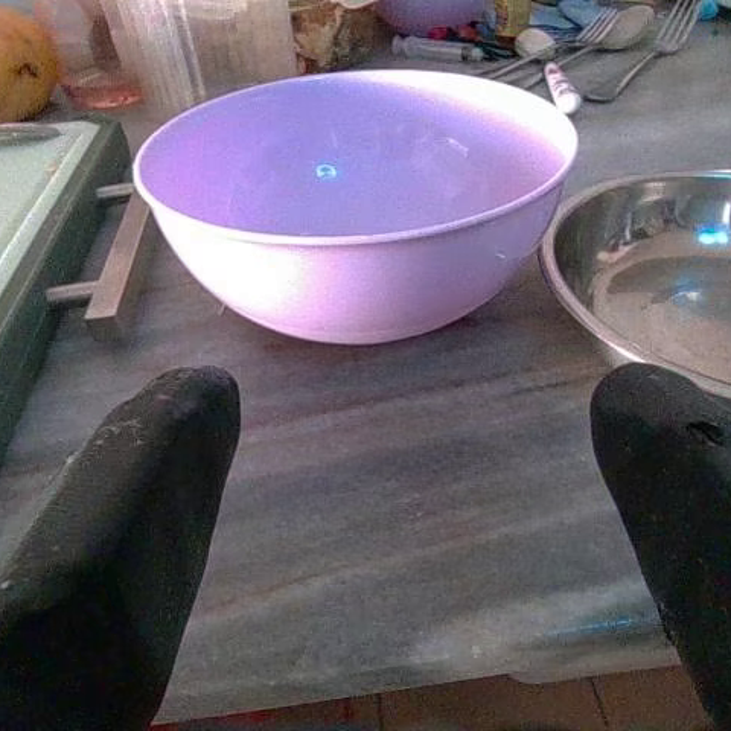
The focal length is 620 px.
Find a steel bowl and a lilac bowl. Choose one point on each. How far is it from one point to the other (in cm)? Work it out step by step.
Steel bowl: at (719, 277), depth ≈ 22.1 cm
Lilac bowl: at (354, 206), depth ≈ 24.3 cm
Difference in the image plane ≈ 13.6 cm
Depth difference = 24.3 - 22.1 = 2.2 cm
Distance = √(difference in the image plane² + depth difference²) = √(13.6² + 2.2²) = 13.8 cm
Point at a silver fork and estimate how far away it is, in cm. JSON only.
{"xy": [669, 38], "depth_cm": 47.4}
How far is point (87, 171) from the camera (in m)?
0.298
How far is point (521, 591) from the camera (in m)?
0.142
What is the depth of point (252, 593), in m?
0.144
